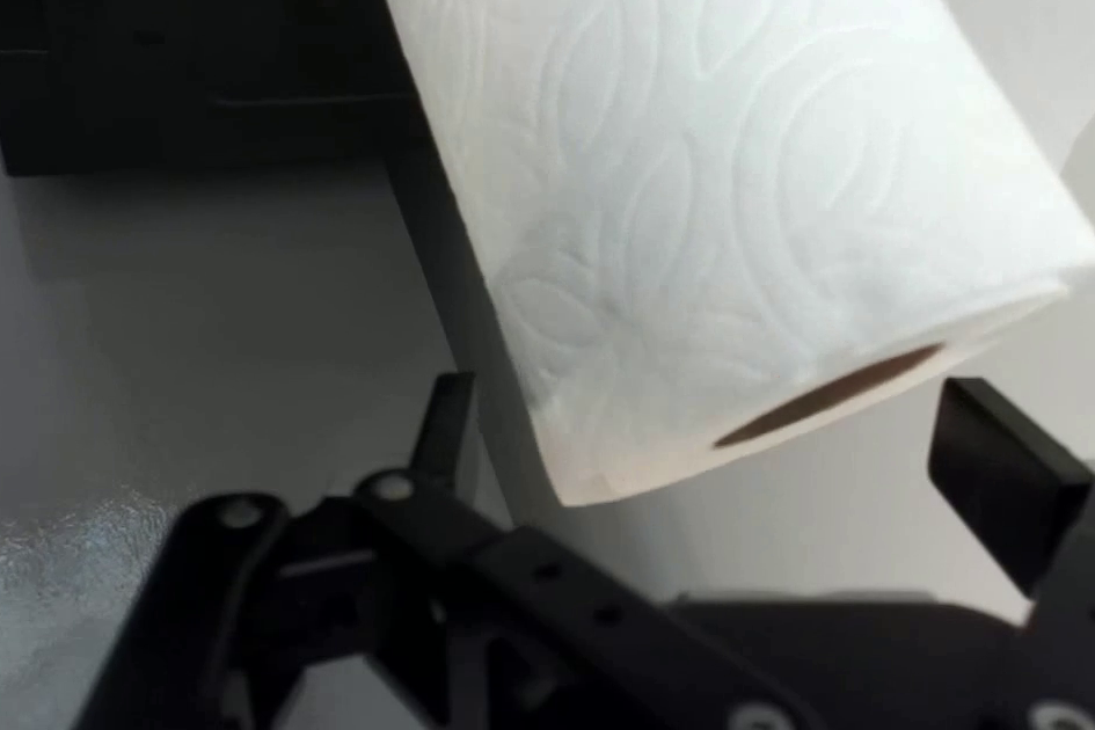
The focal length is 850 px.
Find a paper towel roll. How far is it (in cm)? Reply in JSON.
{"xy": [773, 216], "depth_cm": 12.1}
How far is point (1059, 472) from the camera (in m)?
0.12
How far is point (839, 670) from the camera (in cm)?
8.5
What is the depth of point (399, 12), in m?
0.18
